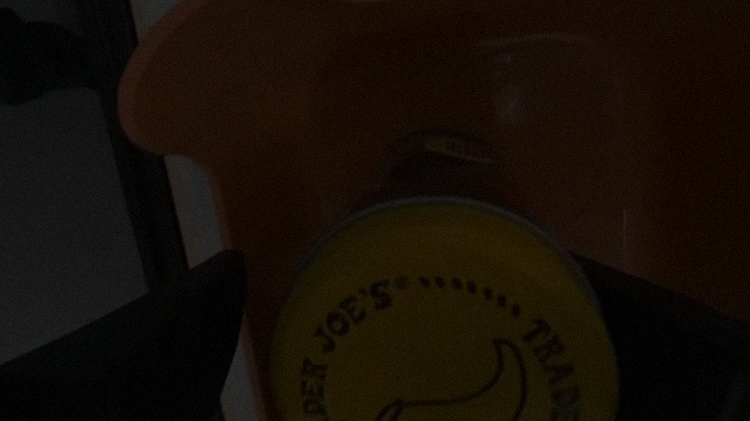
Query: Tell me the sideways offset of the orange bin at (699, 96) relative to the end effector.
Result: Right 0.085 m
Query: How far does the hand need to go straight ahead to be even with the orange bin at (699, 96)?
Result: Approximately 0.036 m
